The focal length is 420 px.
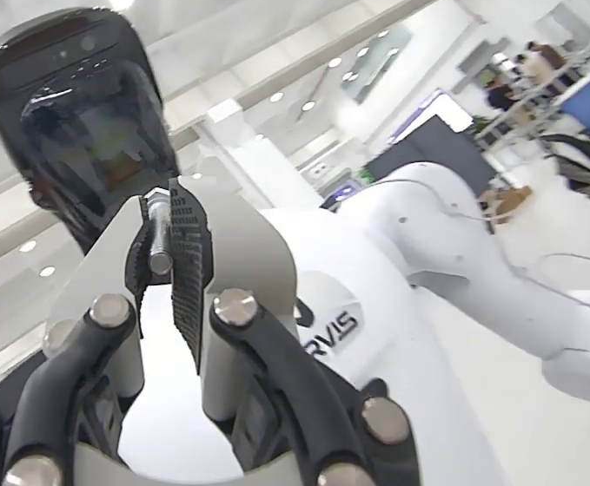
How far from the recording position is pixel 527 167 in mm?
4633

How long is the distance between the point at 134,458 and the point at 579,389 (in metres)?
0.50

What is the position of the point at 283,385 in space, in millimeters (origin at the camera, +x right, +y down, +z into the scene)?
(-3, 25, 75)

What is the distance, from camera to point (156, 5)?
4051mm

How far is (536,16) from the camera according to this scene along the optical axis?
570.6cm

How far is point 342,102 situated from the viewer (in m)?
7.17

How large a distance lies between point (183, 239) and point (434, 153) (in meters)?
4.20

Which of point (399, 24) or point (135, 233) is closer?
point (135, 233)

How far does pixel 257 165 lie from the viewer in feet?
16.32

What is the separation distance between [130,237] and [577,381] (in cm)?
57.2

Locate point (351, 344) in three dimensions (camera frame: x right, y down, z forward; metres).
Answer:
(0.033, 0.066, 0.287)

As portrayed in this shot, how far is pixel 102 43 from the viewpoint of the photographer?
0.31 m

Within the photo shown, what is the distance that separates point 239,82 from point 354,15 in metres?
1.99

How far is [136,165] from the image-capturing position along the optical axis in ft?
1.14

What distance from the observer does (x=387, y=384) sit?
301mm

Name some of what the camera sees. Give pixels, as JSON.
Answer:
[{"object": "slim silver threaded bolt", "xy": [157, 240]}]

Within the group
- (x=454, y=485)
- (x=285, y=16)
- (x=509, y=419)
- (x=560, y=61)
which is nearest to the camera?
(x=454, y=485)

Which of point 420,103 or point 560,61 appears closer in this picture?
point 560,61
